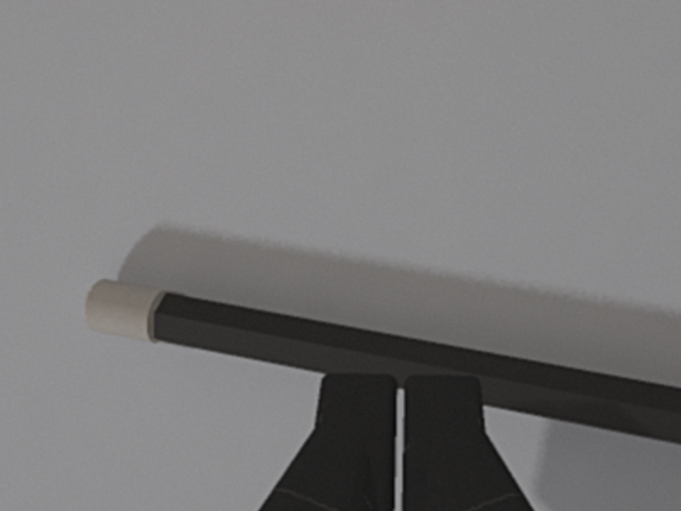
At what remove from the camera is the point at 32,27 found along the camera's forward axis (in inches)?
7.53

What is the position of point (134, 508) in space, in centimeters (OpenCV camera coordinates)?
(-3.9, 4.8, 21.3)

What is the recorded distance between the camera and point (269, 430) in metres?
0.197

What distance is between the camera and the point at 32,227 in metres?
0.203

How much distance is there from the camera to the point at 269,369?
7.63 inches

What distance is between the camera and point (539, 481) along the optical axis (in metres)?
0.181

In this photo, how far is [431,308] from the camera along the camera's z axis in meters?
0.179

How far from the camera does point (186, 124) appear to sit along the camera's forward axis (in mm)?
186

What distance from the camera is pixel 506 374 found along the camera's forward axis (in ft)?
0.555

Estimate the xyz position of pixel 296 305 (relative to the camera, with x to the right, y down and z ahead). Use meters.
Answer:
(-0.007, 0.008, 0.188)
